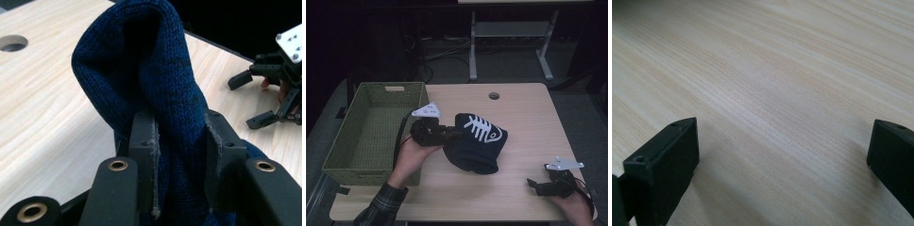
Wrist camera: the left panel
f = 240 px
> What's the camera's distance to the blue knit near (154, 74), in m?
Close to 0.092 meters.
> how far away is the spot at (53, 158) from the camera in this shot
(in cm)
Roughly 28.3 centimeters.
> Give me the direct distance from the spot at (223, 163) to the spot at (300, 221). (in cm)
Around 3.0 centimeters.
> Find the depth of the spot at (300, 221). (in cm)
4.9 centimeters.
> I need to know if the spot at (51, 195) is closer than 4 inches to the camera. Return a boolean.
False
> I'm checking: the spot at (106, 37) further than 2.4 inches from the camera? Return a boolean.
True
